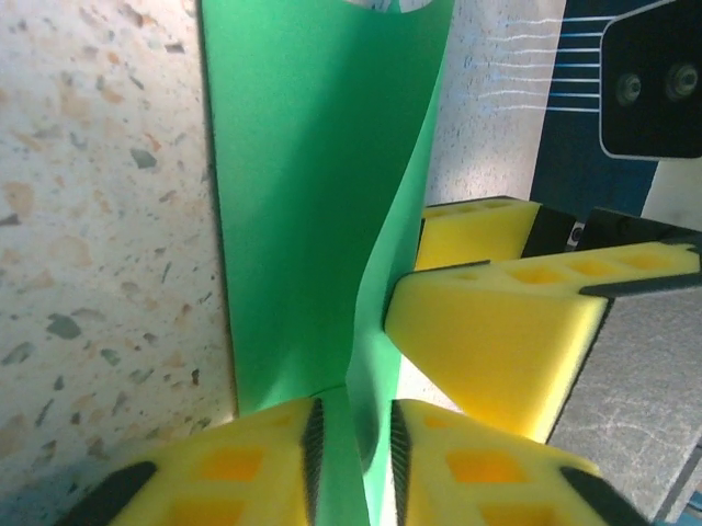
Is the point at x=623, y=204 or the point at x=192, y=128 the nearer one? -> the point at x=192, y=128
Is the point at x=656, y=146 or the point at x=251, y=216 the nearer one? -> the point at x=251, y=216
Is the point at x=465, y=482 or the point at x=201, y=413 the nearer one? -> the point at x=465, y=482
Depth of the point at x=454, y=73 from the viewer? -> 18.6 cm
